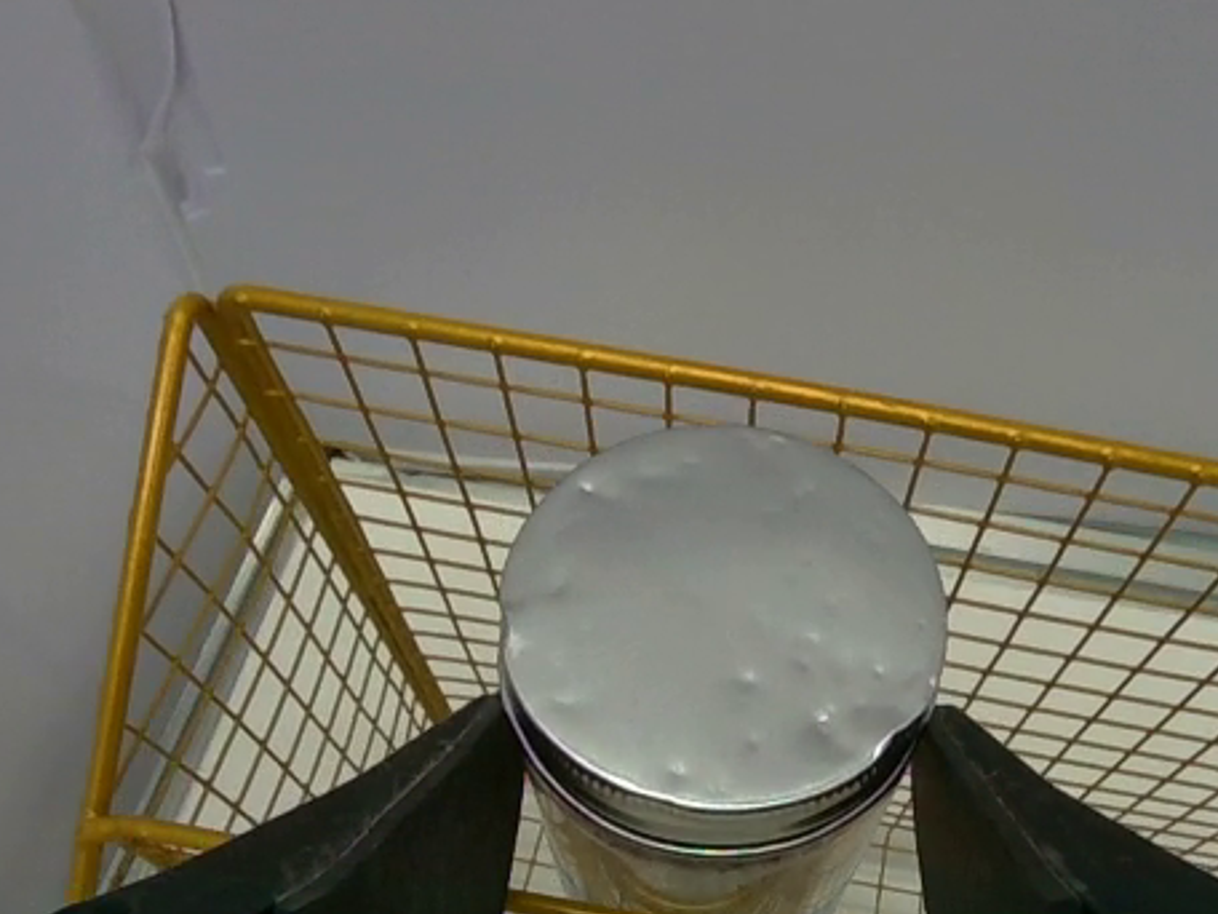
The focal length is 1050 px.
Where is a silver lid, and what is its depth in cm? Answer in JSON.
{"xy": [725, 616], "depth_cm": 12.9}
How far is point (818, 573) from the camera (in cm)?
13.3
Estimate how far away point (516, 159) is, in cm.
31.7
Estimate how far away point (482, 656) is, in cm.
39.5
